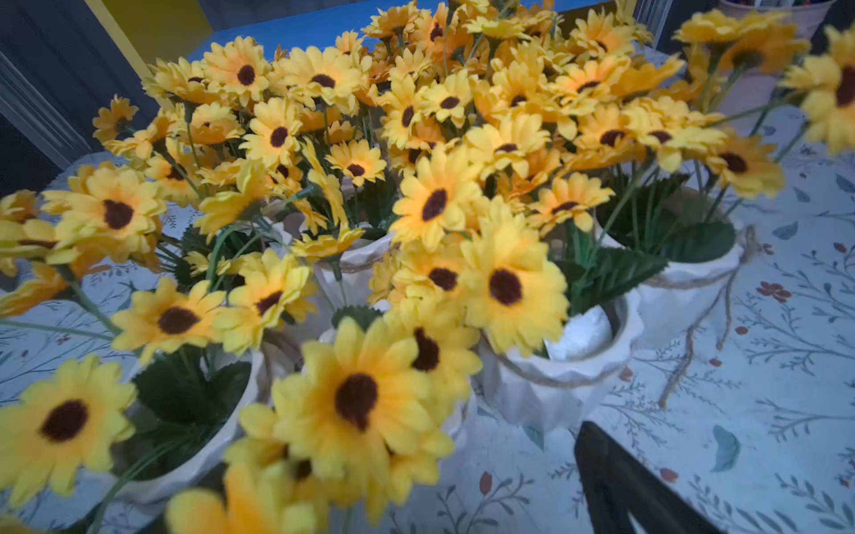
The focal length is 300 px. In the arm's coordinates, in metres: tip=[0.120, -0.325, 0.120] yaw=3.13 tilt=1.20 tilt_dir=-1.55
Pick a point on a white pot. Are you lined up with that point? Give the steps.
White pot: at (541, 406)
Where the gripper would land if it went straight down: (444, 491)
Error right in the image ≈ 0.056 m
Error up in the image ≈ 0.030 m
Image right, in the arm's axes = (cos(yaw), sin(yaw)) = (cos(3.13), sin(3.13)) = (-1.000, 0.012)
Image up, in the arm's axes = (-sin(yaw), cos(yaw)) = (-0.012, -1.000)
Move = error right * image right + error up * image up = 0.056 * (-1.000, 0.012) + 0.030 * (-0.012, -1.000) = (-0.056, -0.029) m
Goal = tip + move = (0.120, -0.325) + (-0.056, -0.029) = (0.064, -0.354) m
Distance to move = sqrt((-0.056)^2 + (-0.029)^2) = 0.063 m
Lined up (within 0.02 m)? 0.063 >= 0.02, so no
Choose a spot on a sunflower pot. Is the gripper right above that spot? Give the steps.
Sunflower pot: at (147, 494)
Where the gripper would land if it went straight down: (444, 491)
Error right in the image ≈ -0.127 m
Error up in the image ≈ -0.008 m
Image right, in the arm's axes = (cos(yaw), sin(yaw)) = (cos(3.13), sin(3.13)) = (-1.000, 0.012)
Image up, in the arm's axes = (-sin(yaw), cos(yaw)) = (-0.012, -1.000)
Move = error right * image right + error up * image up = -0.127 * (-1.000, 0.012) + (-0.008) * (-0.012, -1.000) = (0.127, 0.006) m
Goal = tip + move = (0.120, -0.325) + (0.127, 0.006) = (0.247, -0.319) m
Distance to move = sqrt(0.127^2 + 0.006^2) = 0.127 m
Lined up (within 0.02 m)? 0.127 >= 0.02, so no
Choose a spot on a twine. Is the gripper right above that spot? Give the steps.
Twine: at (755, 249)
Where the gripper would land if it went straight down: (444, 491)
Error right in the image ≈ 0.274 m
Error up in the image ≈ 0.156 m
Image right, in the arm's axes = (cos(yaw), sin(yaw)) = (cos(3.13), sin(3.13)) = (-1.000, 0.012)
Image up, in the arm's axes = (-sin(yaw), cos(yaw)) = (-0.012, -1.000)
Move = error right * image right + error up * image up = 0.274 * (-1.000, 0.012) + 0.156 * (-0.012, -1.000) = (-0.276, -0.153) m
Goal = tip + move = (0.120, -0.325) + (-0.276, -0.153) = (-0.156, -0.478) m
Distance to move = sqrt((-0.276)^2 + (-0.153)^2) = 0.316 m
Lined up (within 0.02 m)? 0.316 >= 0.02, so no
